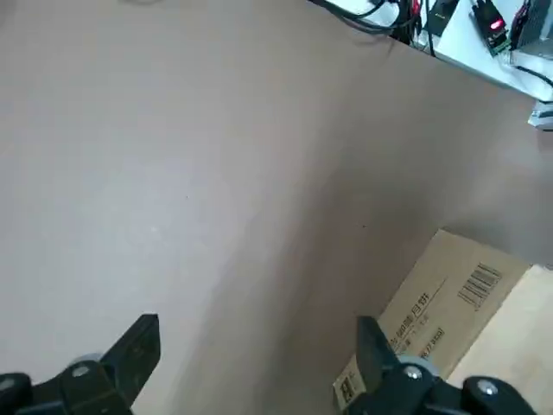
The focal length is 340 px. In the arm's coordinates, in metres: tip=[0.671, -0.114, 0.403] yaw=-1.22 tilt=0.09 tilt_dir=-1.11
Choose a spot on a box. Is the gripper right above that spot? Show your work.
Box: pixel (471, 310)
Going straight down, the gripper lands at: (254, 214)
Error right in the picture ≈ 0.271 m
Error up in the picture ≈ -0.107 m
Picture right, in the arm's axes = (cos(yaw), sin(yaw)) = (cos(-1.22), sin(-1.22)) = (0.344, -0.939)
Picture up, in the arm's axes = (-sin(yaw), cos(yaw)) = (0.939, 0.344)
Move = error right * picture right + error up * picture up = 0.271 * (0.344, -0.939) + (-0.107) * (0.939, 0.344) = (-0.007, -0.291) m
Goal = tip + move = (0.671, -0.114) + (-0.007, -0.291) = (0.664, -0.405) m
Length of the move = sqrt((-0.007)^2 + (-0.291)^2) = 0.291 m
Lined up (within 0.02 m)? 0.291 >= 0.02, so no
